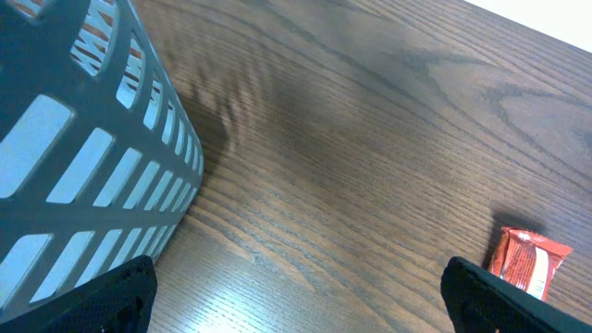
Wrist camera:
### Do you know how far the fingertips are from the orange wrapper? In mm, please.
approx 245mm

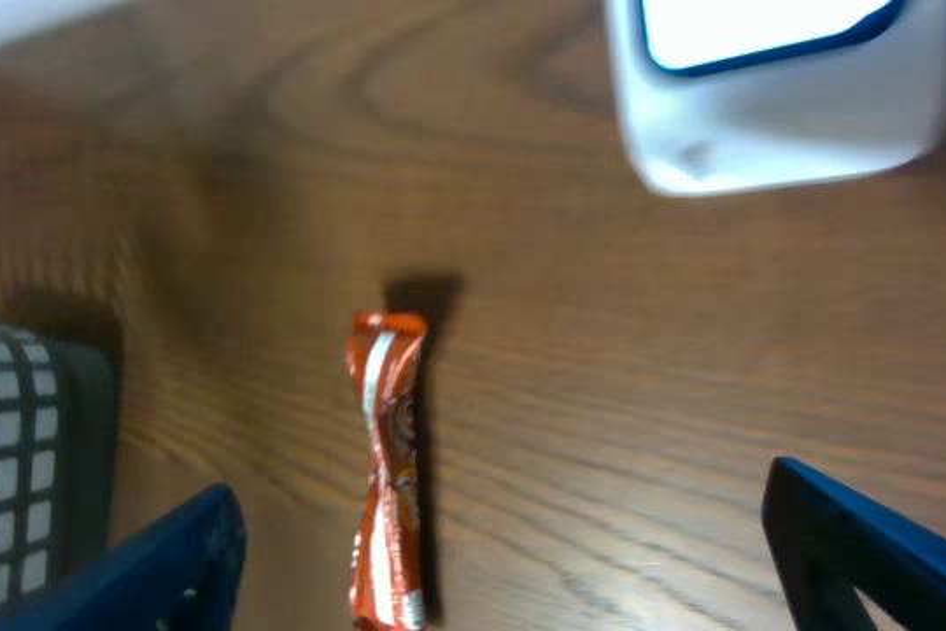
### Do you know how far the fingertips are from the orange wrapper? In mm, please.
approx 180mm

